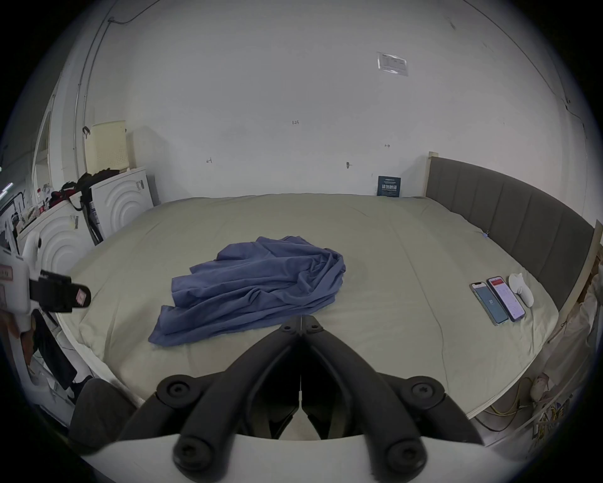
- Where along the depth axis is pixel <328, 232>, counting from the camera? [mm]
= 599
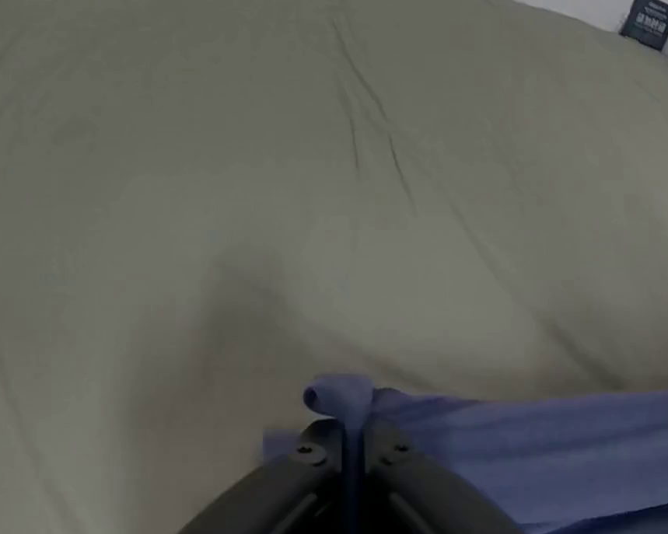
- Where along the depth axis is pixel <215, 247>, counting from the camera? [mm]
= 289
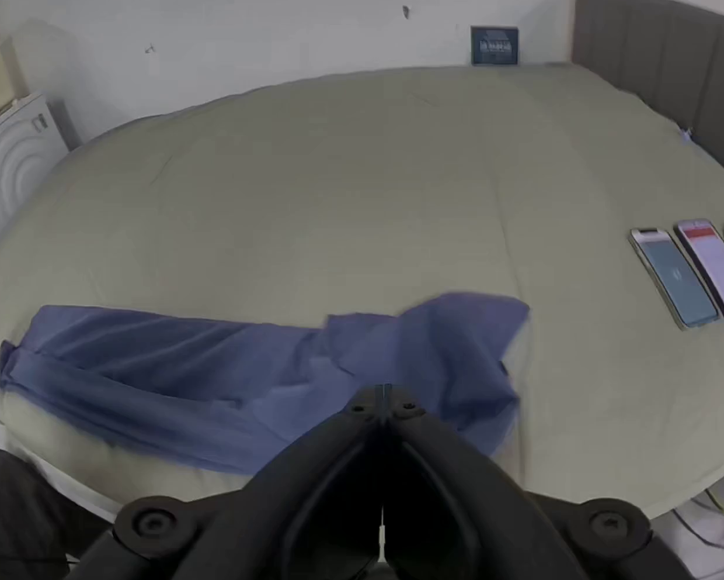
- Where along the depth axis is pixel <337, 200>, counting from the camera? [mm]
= 435
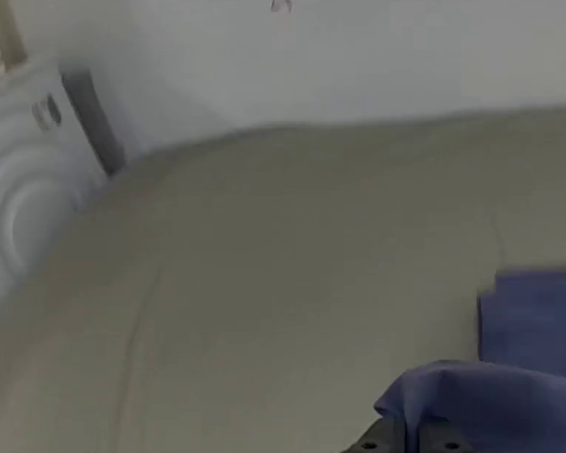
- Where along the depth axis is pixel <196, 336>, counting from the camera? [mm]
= 413
